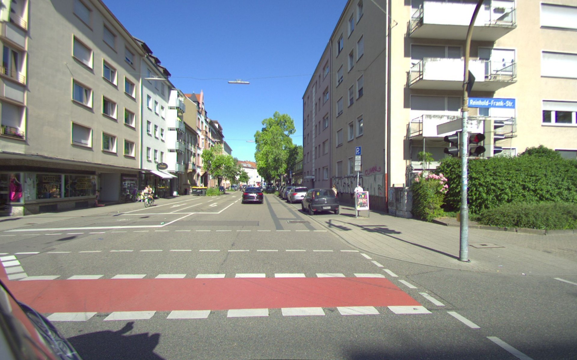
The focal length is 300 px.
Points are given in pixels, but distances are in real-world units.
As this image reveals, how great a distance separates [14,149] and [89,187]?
7.58 m

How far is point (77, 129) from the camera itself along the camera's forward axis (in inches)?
791

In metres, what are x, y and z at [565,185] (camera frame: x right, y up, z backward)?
(11.48, -0.27, -12.24)

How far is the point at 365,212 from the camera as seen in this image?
16.9 metres

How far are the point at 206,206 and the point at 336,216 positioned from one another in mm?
10825

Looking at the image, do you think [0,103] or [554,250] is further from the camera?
[0,103]

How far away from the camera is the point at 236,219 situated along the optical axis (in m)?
14.3

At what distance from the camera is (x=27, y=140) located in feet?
51.2

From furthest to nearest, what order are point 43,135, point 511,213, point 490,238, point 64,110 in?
point 64,110 > point 43,135 > point 511,213 > point 490,238

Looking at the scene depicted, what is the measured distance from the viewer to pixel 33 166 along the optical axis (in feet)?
52.4

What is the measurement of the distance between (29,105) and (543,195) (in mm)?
24572

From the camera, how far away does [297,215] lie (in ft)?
54.4

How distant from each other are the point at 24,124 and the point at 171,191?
28220mm

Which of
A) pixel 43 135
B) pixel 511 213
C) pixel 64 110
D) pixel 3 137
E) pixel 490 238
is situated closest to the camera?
pixel 490 238

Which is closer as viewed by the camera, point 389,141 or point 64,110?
point 389,141

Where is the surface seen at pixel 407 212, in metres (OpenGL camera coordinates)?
(5.69, -1.50, -13.87)

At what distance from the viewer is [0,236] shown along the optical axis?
9.80 m

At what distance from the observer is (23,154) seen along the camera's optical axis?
1530cm

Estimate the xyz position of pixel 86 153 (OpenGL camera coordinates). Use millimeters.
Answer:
(-13771, 1719, -20879)

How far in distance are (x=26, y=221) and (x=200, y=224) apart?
8501 millimetres

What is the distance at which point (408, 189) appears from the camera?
13.8 m

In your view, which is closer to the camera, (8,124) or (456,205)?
(456,205)

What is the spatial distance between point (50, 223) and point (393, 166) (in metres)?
16.8
